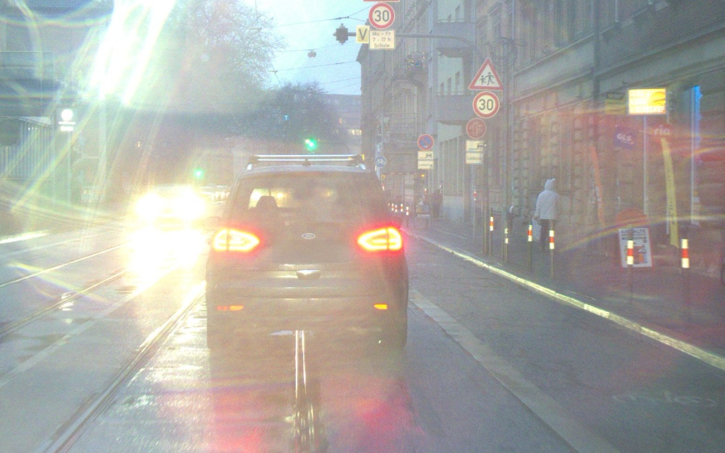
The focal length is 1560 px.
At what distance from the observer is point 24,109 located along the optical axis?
63.5 meters

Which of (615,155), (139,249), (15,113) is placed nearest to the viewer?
(139,249)

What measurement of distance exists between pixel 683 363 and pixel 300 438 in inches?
144

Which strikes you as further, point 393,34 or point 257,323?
point 393,34

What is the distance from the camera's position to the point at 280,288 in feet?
43.2

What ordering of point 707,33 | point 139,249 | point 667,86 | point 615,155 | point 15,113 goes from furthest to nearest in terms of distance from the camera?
point 15,113
point 615,155
point 667,86
point 707,33
point 139,249

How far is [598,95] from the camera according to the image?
36.8 m

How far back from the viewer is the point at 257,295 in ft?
43.1

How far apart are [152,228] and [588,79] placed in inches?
913

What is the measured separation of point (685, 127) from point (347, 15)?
988 centimetres

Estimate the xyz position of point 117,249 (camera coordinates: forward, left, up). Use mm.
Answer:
(13033, 2048, -191)

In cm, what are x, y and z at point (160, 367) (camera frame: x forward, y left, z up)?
(1318, 170, -118)

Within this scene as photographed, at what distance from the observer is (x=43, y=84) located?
6321 cm

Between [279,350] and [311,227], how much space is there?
1.07m

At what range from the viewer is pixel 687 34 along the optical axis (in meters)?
28.4

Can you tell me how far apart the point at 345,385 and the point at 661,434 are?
12.1 ft

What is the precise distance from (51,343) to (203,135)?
298 centimetres

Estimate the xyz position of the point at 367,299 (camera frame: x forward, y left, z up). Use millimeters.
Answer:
(13192, -44, -615)

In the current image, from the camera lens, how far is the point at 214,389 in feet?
42.8

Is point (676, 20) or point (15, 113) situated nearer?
point (676, 20)

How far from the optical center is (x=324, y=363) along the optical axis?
1315 centimetres

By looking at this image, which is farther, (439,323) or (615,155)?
(615,155)

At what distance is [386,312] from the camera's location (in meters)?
13.0
